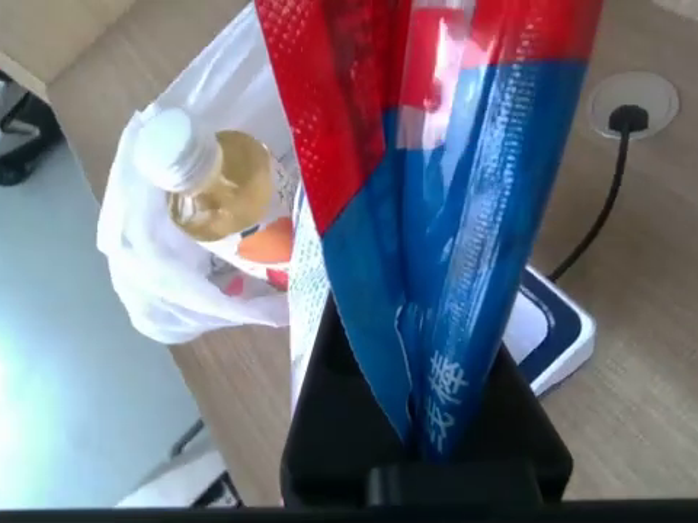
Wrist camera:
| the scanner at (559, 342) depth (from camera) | 238 millimetres |
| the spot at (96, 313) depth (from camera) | 1459 millimetres |
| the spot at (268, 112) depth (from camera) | 417 millimetres |
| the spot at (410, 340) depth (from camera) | 67 millimetres |
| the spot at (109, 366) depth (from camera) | 1364 millimetres |
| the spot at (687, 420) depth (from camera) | 262 millimetres |
